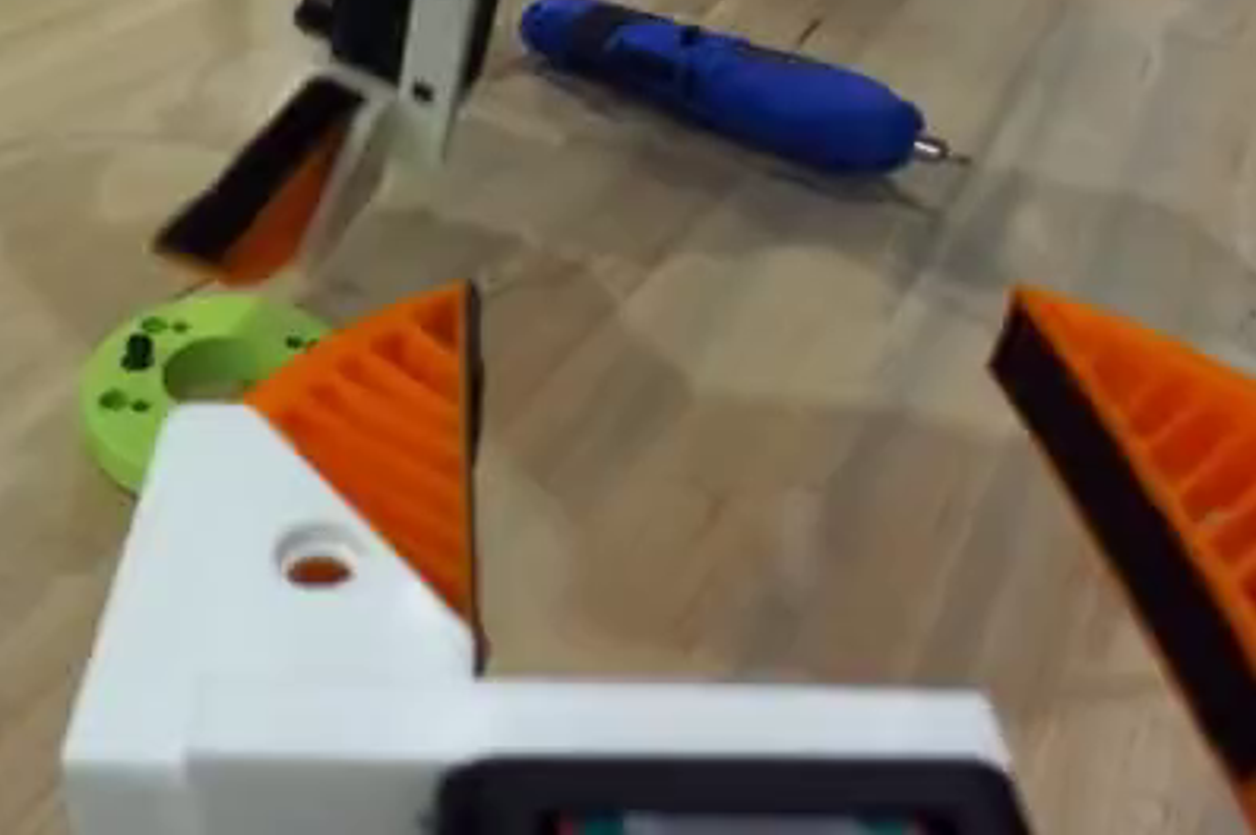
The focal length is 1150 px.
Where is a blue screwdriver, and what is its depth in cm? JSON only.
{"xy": [811, 112], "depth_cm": 53.2}
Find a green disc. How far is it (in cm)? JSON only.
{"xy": [207, 343], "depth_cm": 39.9}
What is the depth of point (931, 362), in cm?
45.0
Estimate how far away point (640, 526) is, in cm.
37.3
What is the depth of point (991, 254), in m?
0.513
